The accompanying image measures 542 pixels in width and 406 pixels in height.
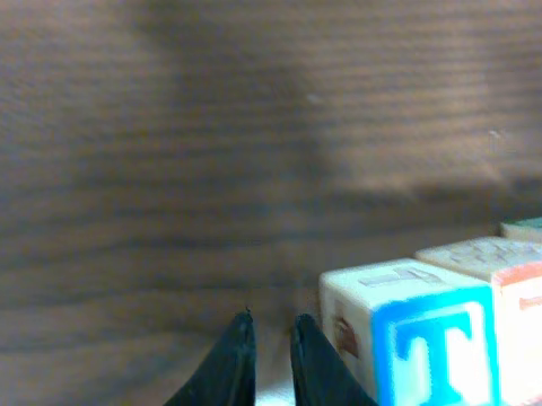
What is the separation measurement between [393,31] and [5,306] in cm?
12.5

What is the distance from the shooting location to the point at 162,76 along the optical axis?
0.303 feet

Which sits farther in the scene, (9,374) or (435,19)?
(435,19)

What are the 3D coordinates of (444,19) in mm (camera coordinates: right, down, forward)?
(52, -55, 108)

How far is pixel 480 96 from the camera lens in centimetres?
11.2

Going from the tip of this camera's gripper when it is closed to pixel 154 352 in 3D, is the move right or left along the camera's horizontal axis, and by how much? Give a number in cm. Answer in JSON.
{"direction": "left", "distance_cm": 3.0}

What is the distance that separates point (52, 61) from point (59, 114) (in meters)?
0.01

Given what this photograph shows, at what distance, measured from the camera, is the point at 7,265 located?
86 mm

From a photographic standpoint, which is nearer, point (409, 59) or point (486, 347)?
point (486, 347)

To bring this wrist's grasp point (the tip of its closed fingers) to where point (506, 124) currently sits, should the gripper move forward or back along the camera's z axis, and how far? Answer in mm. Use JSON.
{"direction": "forward", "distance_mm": 19}

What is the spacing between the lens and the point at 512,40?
0.372ft

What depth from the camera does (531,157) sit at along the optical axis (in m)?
0.12

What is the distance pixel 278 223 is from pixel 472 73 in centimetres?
7.6

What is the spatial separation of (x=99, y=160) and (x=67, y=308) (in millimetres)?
37

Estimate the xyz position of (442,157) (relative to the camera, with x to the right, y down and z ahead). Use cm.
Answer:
(5.1, -1.4, 10.9)

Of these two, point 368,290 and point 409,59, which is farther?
point 409,59

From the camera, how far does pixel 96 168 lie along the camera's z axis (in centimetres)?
9.0

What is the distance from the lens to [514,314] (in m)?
0.08

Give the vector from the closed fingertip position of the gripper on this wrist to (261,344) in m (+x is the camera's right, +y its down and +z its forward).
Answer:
(-0.002, 0.005, 0.004)

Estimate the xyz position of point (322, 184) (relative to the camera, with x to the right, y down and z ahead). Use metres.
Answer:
(0.014, -0.005, 0.102)

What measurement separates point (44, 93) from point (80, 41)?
1.5 cm

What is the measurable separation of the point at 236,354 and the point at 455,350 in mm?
48

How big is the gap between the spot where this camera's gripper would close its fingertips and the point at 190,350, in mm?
21

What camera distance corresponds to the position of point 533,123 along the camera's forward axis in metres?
0.12

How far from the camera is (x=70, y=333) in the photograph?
0.294ft
